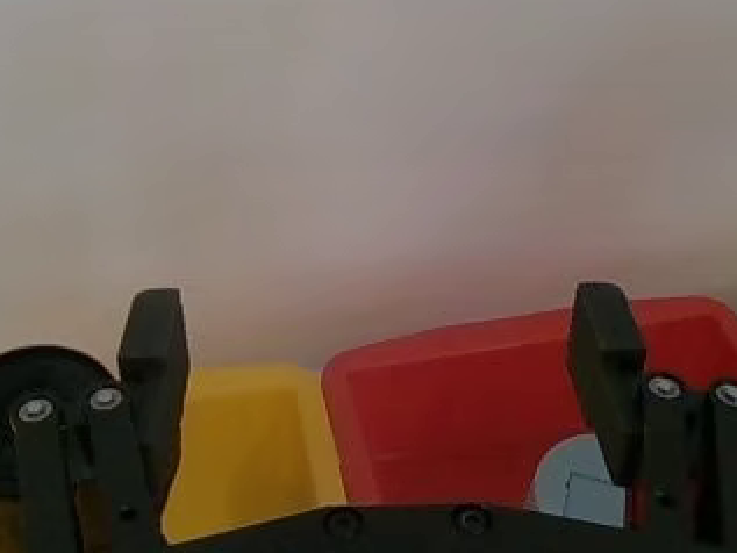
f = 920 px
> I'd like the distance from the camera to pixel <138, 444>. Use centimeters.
14.7 centimeters
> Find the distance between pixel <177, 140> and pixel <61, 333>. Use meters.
0.118 meters
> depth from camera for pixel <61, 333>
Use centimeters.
41.5 centimeters
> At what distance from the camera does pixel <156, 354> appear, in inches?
6.2 inches
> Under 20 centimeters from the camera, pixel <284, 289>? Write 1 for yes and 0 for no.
0
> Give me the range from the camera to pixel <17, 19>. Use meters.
0.309 meters
